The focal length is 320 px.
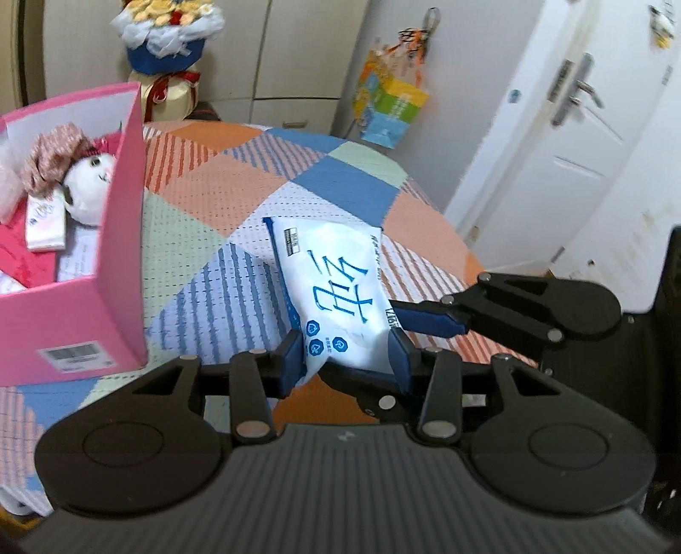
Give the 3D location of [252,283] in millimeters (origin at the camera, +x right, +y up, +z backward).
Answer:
(-79, -18, -270)

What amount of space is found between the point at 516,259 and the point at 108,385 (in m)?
1.284

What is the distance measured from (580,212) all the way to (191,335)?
141.8 centimetres

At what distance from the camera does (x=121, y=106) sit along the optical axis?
265 mm

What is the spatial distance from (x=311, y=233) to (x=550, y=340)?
5.54 inches

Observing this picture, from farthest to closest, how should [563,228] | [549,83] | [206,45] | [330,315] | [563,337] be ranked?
[563,228]
[206,45]
[549,83]
[330,315]
[563,337]

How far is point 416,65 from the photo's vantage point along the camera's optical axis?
28.16 inches

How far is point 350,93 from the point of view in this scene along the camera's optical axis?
3.517 ft

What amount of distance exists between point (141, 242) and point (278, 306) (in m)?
0.151

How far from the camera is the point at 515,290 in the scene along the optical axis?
151 millimetres

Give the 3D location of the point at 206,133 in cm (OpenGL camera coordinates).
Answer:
(-21.6, 20.3, -43.8)

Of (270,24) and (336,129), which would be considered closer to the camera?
(270,24)

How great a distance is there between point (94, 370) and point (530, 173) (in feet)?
3.092

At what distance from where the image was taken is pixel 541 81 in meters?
0.534

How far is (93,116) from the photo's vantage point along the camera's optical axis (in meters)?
0.253

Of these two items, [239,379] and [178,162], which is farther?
[178,162]

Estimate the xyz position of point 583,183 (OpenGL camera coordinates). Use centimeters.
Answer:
(87.4, 28.8, -88.7)

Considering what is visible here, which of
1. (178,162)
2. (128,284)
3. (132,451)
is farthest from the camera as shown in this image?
(178,162)

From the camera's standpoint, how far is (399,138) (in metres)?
0.807

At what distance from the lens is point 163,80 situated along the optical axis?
57.4cm

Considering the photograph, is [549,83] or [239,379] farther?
[549,83]

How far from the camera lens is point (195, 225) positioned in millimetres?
295

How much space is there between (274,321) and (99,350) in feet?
0.460
